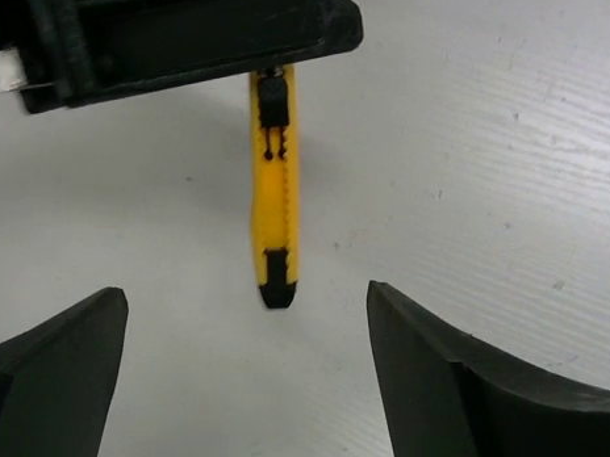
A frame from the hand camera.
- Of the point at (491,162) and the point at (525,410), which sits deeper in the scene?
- The point at (491,162)
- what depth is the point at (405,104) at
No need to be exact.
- Approximately 11in
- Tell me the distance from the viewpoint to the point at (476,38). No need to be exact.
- Approximately 10in
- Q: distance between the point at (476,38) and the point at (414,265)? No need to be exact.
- Approximately 5in
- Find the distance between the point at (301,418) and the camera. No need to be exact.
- Approximately 11in
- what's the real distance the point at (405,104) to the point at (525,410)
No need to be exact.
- Approximately 9in
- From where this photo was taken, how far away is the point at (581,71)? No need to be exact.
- Approximately 10in
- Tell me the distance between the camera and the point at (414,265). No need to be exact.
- Approximately 10in
